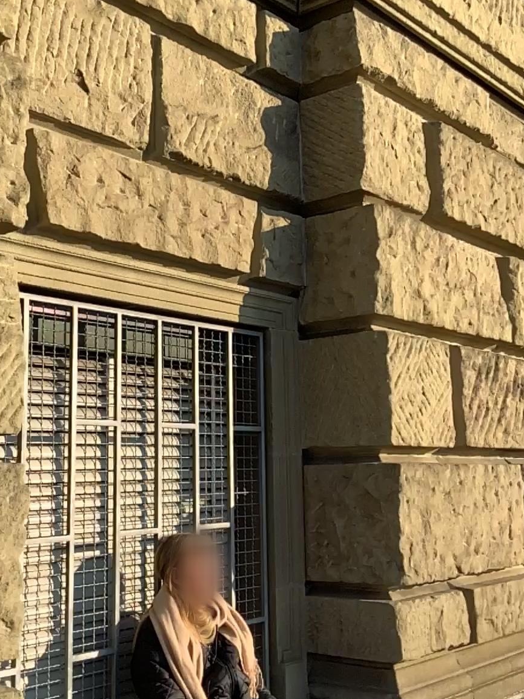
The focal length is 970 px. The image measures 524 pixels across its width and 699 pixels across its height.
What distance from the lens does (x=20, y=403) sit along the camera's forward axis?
2.39 metres

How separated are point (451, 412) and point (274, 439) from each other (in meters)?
0.75

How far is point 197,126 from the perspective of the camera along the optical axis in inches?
137

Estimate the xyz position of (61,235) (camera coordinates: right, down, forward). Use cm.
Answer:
(-61, -35, 294)

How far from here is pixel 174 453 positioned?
355cm

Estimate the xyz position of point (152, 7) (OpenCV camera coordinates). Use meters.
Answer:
(-0.38, -1.18, 3.31)

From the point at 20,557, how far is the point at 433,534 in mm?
1990

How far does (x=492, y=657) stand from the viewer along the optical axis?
401cm

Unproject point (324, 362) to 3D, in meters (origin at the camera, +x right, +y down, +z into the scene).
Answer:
(0.25, 0.05, 3.84)

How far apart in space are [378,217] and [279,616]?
1603 mm

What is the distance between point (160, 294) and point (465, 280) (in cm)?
150

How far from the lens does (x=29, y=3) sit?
2.79m

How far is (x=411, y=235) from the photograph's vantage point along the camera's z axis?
12.8ft

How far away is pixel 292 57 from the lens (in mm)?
3962

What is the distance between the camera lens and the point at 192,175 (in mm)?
3450

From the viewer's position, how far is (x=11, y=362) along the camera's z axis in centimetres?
226

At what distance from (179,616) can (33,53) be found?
1778 millimetres
